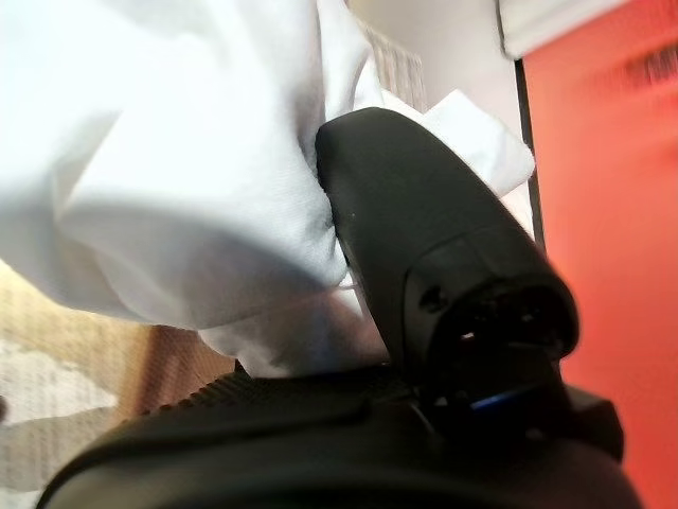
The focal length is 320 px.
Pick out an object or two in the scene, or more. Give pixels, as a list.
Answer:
- white cloth (180, 159)

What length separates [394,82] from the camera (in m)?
1.59

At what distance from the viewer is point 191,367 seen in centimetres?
47.5
